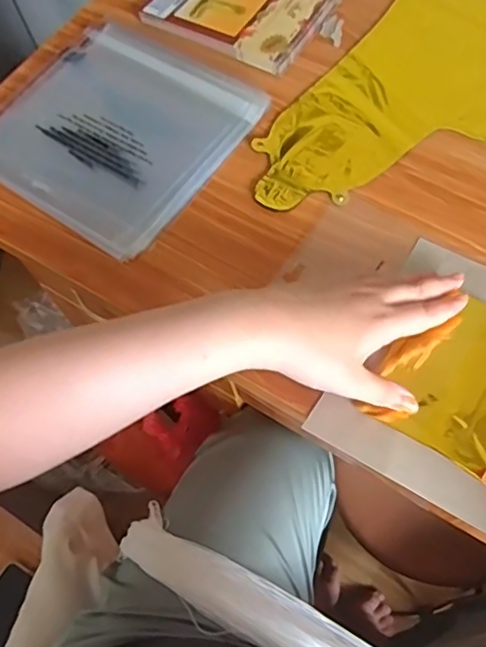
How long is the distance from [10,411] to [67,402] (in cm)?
3.2

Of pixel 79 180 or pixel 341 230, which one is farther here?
pixel 79 180

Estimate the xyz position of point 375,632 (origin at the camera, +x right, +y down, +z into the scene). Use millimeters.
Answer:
(237, 553, 976)

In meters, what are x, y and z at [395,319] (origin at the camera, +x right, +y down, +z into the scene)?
(0.106, -0.002, 0.396)

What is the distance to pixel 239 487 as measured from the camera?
1.926 ft

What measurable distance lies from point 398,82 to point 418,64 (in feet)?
0.09

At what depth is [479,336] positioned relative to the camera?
42.5cm

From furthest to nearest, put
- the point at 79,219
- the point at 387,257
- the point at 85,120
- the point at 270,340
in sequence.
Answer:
the point at 85,120
the point at 79,219
the point at 387,257
the point at 270,340

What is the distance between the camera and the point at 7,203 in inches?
21.30

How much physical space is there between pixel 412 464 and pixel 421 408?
0.134 feet

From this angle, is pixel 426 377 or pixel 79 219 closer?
pixel 426 377

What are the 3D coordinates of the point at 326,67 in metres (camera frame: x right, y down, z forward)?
(0.082, -0.248, 0.582)

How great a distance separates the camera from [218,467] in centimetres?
61.1

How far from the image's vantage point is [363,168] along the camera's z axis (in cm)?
51.6

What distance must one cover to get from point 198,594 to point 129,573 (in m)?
0.08

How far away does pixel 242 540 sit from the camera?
559 mm

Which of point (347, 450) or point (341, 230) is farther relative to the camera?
point (341, 230)

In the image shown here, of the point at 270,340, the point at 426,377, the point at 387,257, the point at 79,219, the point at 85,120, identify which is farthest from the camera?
the point at 85,120

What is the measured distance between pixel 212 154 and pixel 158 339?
240mm

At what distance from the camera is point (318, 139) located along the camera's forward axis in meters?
0.53

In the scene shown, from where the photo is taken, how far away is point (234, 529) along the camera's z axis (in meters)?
0.56

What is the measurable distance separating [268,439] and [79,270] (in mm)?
258

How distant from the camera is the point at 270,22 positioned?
1.965 feet
